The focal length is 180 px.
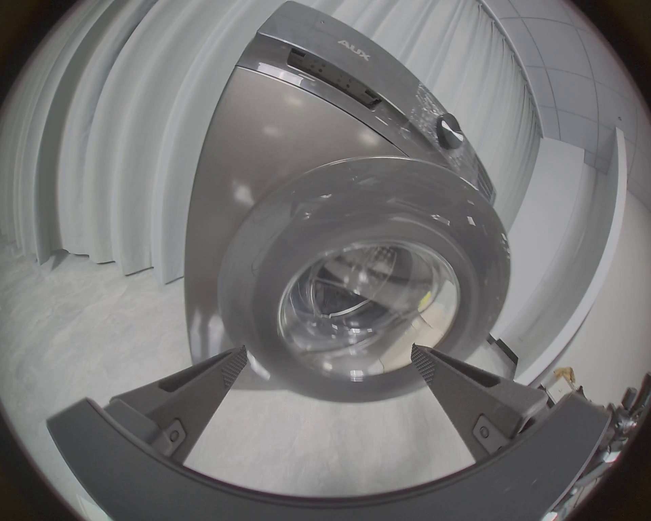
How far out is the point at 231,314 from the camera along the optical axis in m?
0.236

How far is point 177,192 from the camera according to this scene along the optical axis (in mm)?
502

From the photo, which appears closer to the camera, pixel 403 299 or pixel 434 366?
pixel 434 366

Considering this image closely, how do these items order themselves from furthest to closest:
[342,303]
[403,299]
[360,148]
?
1. [342,303]
2. [403,299]
3. [360,148]

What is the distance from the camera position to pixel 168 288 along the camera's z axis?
0.625m

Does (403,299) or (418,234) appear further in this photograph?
(403,299)

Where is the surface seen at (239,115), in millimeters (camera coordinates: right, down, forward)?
(-91, -157, 145)

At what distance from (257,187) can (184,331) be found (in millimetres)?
646

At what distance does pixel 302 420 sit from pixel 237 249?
0.585 m

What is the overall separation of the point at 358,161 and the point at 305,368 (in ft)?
1.158

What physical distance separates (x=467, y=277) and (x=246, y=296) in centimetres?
31.6

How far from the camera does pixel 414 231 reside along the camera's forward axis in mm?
194

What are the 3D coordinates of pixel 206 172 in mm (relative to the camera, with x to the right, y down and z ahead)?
(-135, -101, 166)

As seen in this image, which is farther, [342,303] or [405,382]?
[342,303]

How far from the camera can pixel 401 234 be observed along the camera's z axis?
0.647 feet

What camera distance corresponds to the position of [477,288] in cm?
21.6

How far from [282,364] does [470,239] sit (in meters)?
0.363

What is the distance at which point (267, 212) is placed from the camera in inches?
7.22

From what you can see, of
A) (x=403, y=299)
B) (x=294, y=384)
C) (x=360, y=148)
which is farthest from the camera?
(x=403, y=299)

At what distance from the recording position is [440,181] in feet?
0.523

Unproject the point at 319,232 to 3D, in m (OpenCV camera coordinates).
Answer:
(-0.006, -0.032, 0.201)

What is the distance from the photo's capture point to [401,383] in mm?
310

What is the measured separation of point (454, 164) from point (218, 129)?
0.355 metres
